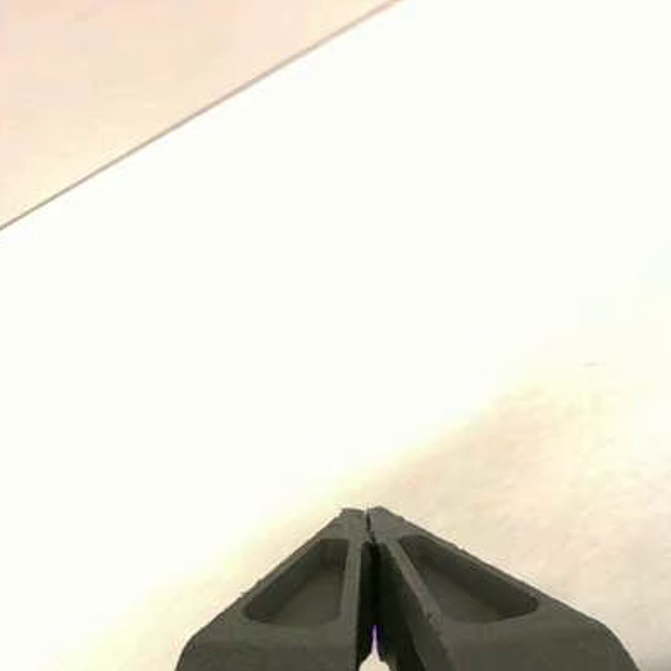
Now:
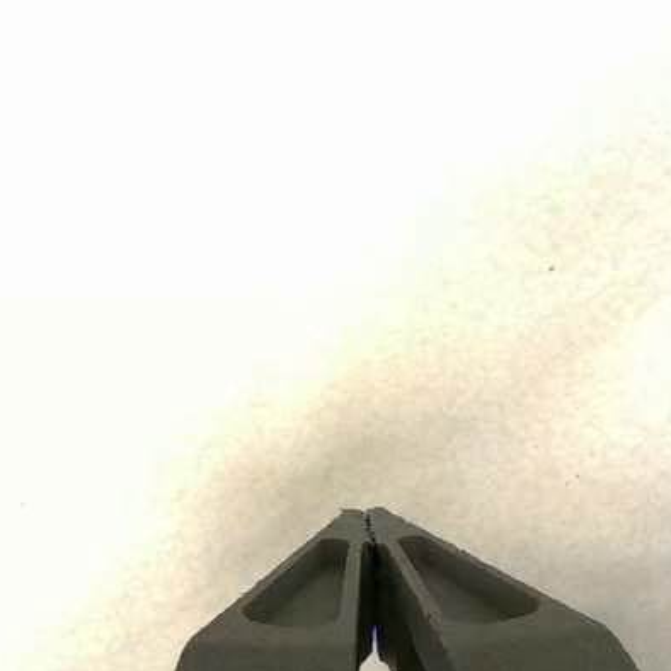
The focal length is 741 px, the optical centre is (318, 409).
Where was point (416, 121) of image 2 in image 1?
[503, 259]
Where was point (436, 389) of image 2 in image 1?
[499, 445]
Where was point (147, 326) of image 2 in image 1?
[292, 374]
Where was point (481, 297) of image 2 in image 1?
[536, 385]
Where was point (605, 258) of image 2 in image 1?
[626, 370]
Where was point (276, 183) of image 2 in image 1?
[399, 287]
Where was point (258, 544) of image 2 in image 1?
hidden
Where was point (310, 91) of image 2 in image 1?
[430, 228]
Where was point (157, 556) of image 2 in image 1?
[278, 541]
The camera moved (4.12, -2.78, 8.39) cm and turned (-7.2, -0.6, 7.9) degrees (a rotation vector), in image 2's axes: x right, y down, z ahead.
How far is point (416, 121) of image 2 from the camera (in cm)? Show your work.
In image 1: (503, 259)
Lens distortion: small
Without the rotation = (503, 259) rotated by (7.2, 0.6, -7.9) degrees = (488, 133)
Disparity in x = 488 − 416 = 72 px
Pixels from centre = 488 − 318 = 170 px
Depth = (focal length × move right − pixels from centre × move ahead) ÷ disparity = (741 × 4.12 − 170 × 8.39) ÷ 72 = (3052.92 − 1426.3) ÷ 72 = 1626.62 ÷ 72 = 22.6 cm
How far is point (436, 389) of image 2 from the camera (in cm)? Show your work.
In image 1: (499, 445)
Lens distortion: small
Without the rotation = (499, 445) rotated by (7.2, 0.6, -7.9) degrees = (505, 326)
Disparity in x = 505 − 436 = 69 px
Pixels from centre = 505 − 318 = 187 px
Depth = (focal length × move right − pixels from centre × move ahead) ÷ disparity = (741 × 4.12 − 187 × 8.39) ÷ 69 = (3052.92 − 1568.93) ÷ 69 = 1483.99 ÷ 69 = 21.5 cm
